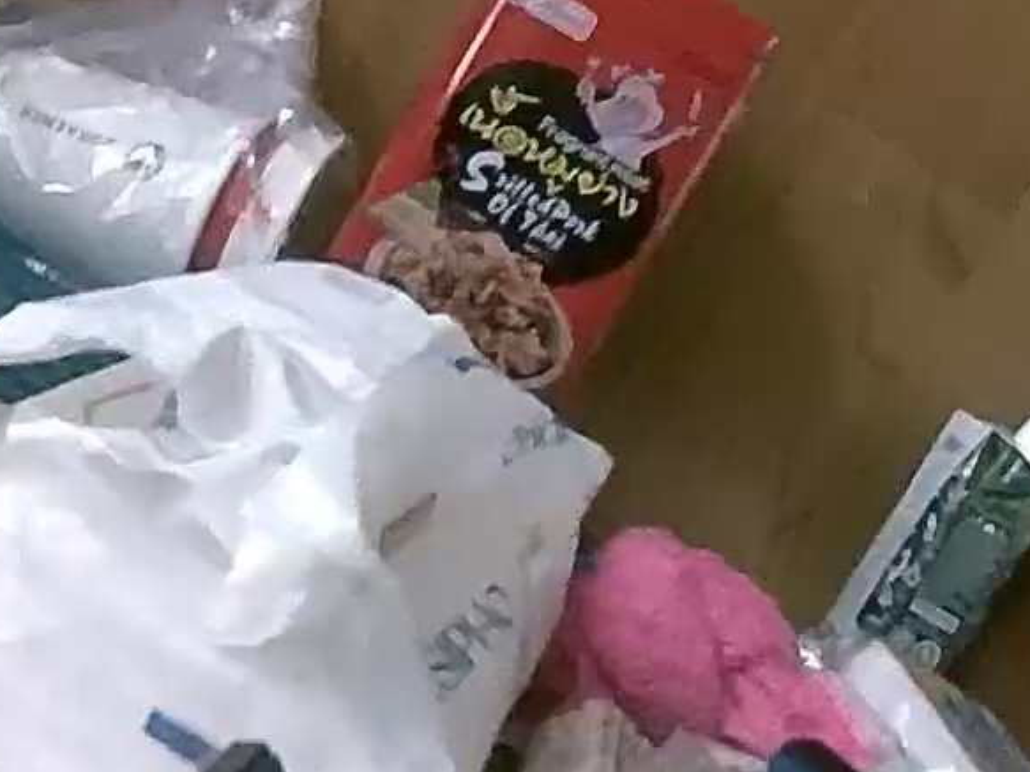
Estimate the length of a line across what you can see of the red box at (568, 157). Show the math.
Actual size ≈ 8.1 cm
Edge pixels: (435, 76), (672, 220)
Size in pixels = √((672 - 435)² + (220 - 76)²) = 277 px
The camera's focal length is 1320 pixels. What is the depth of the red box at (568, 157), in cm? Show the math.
Depth = focal length × actual size / size in pixels = 1320 × 8.1 / 277 = 38.6 cm
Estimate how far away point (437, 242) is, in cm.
37.7
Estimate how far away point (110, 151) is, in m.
0.383
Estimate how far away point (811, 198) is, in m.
0.495
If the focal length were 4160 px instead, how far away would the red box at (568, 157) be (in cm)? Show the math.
Depth = focal length × actual size / size in pixels = 4160 × 8.1 / 277 = 121.6 cm
